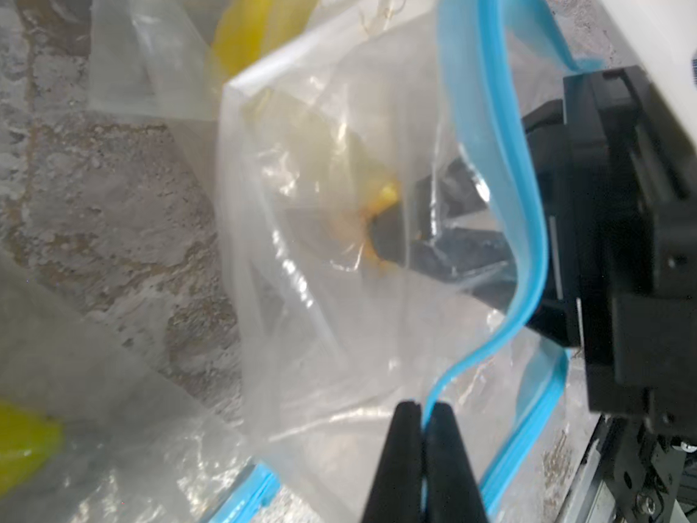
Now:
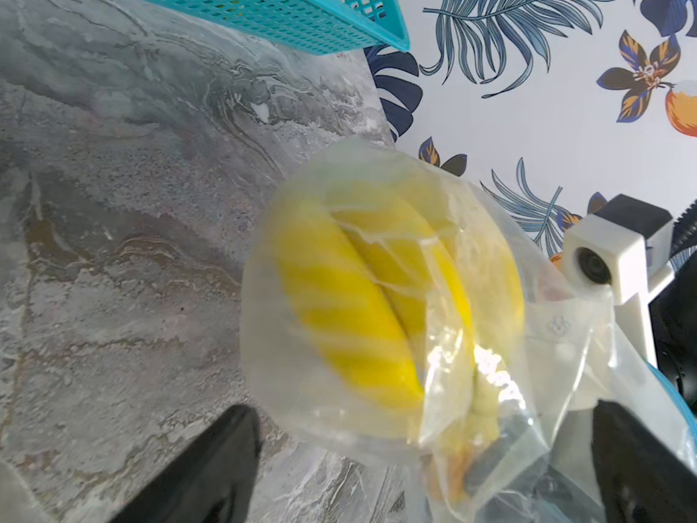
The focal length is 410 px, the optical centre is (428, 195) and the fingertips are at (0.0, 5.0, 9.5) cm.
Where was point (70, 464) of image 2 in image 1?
[113, 250]
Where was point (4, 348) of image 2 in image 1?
[9, 121]
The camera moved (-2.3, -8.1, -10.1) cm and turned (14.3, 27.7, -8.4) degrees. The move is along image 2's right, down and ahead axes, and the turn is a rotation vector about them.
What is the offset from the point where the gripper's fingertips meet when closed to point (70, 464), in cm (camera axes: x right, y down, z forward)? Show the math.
Match in image 1: (113, 250)
Lens distortion: small
Without the rotation = (113, 250) rotated by (-14.3, -27.7, 8.4) degrees = (-560, 347)
Parallax in x = -560 - 70 = -630 px
Pixels from centre = -560 - 428 = -988 px
Depth = (focal length × move right - pixels from centre × move ahead) / parallax = (410 × (-2.3) - (-988) × (-10.1)) / (-630) = (-943 - 9978.8) / (-630) = -10921.8 / (-630) = 17.3 cm
Right of the camera ≈ -15.1 cm
Down from the camera ≈ 10.7 cm
From the fingertips = (right, down, depth) - fingertips = (-15.1, 10.7, 17.3) - (0.0, 5.0, 9.5) = (-15.1, 5.7, 7.8) cm
Between the fingers? no
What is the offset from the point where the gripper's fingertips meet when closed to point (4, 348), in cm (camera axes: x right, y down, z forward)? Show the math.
Match in image 1: (9, 121)
Lens distortion: small
Without the rotation = (9, 121) rotated by (-14.3, -27.7, 8.4) degrees = (-795, 39)
Parallax in x = -795 - 4 = -799 px
Pixels from centre = -795 - 428 = -1223 px
Depth = (focal length × move right - pixels from centre × move ahead) / parallax = (410 × (-2.3) - (-1223) × (-10.1)) / (-799) = (-943 - 12352.3) / (-799) = -13295.3 / (-799) = 16.6 cm
Right of the camera ≈ -17.2 cm
Down from the camera ≈ 5.9 cm
From the fingertips = (right, down, depth) - fingertips = (-17.2, 5.9, 16.6) - (0.0, 5.0, 9.5) = (-17.2, 0.9, 7.1) cm
Between the fingers? no
